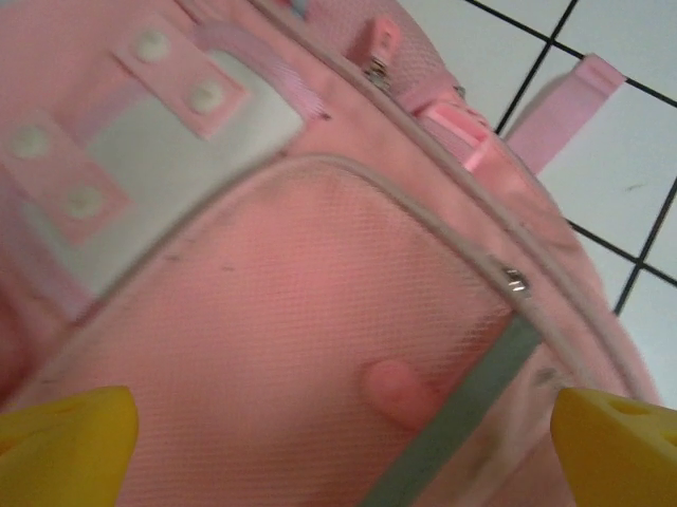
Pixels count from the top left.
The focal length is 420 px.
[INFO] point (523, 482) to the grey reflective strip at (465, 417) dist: 2.2 cm
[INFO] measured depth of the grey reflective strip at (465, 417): 11.2 cm
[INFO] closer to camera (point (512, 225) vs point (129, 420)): point (129, 420)
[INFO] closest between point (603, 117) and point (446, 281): point (446, 281)
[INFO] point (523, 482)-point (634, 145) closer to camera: point (523, 482)
